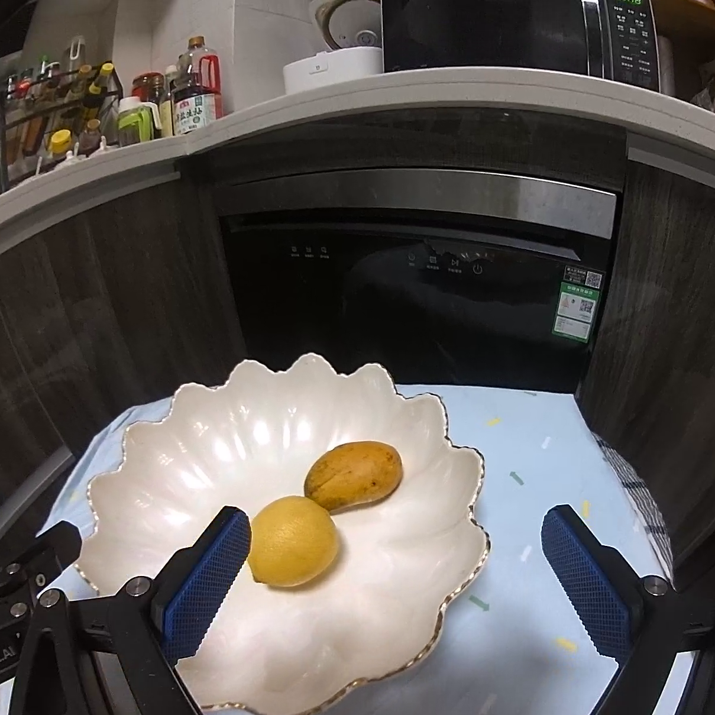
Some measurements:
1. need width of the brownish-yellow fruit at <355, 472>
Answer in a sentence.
I'd estimate 4.6 cm.
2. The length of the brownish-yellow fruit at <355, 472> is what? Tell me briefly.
7.4 cm or so.
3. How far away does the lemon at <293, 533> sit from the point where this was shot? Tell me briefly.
About 19.6 cm.
